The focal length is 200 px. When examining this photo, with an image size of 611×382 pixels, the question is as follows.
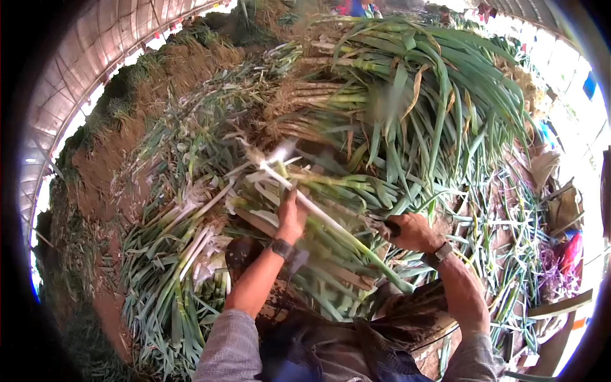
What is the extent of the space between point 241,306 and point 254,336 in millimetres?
80

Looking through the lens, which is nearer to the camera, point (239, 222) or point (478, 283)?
point (478, 283)

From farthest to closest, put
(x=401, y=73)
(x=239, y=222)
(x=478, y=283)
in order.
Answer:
(x=239, y=222) → (x=401, y=73) → (x=478, y=283)

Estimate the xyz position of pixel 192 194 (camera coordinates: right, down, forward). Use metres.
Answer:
(-0.711, 0.002, 0.935)

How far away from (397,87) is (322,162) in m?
0.400

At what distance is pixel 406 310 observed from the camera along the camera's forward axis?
38.8cm

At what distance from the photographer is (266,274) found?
39.8cm

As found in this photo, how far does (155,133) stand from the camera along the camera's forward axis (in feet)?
4.607

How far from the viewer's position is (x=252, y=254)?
0.456 m

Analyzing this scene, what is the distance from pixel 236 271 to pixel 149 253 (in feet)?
2.290

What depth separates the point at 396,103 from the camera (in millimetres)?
472

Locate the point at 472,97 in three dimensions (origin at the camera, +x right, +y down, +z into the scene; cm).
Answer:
(50.3, -32.0, 43.3)

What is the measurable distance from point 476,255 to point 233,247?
1.140 m

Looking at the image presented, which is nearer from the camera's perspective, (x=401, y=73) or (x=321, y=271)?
(x=401, y=73)

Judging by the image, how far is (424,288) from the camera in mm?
441

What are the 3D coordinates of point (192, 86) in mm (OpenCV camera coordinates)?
(-1460, -1243, 1650)

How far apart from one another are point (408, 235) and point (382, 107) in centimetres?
39.4

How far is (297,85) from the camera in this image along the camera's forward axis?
2.215ft

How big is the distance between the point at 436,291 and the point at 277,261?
0.390 m

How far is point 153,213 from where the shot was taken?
3.417 ft

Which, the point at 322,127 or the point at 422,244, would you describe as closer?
the point at 422,244

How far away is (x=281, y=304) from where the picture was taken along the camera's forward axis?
0.439m

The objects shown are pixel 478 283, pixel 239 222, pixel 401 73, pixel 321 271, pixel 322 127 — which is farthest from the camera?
pixel 239 222
